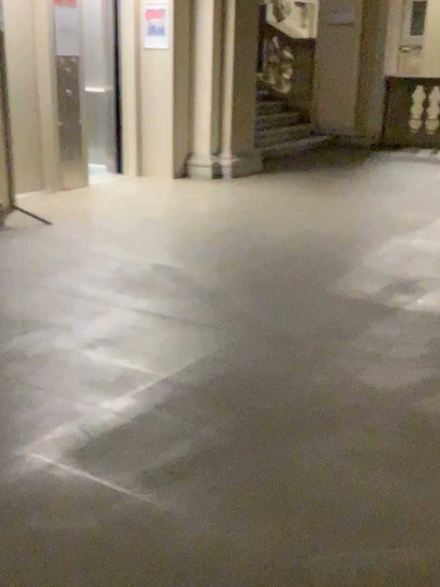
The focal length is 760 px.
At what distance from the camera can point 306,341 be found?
11.6ft

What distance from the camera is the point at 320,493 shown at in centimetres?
231

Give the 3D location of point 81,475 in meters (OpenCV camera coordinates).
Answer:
(-0.44, 0.58, 2.36)

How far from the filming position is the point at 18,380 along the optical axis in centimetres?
304

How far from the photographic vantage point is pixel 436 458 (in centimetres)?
255

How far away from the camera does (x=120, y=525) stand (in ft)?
6.92

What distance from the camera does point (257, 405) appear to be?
114 inches

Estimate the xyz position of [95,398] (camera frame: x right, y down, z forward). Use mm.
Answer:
(-484, 407, 2911)

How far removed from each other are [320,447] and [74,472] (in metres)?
0.84

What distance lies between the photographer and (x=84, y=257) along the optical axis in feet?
16.2

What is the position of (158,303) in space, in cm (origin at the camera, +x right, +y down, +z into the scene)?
(-33, 5, 407)

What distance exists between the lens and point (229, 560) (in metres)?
1.98

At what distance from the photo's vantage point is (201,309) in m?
3.97
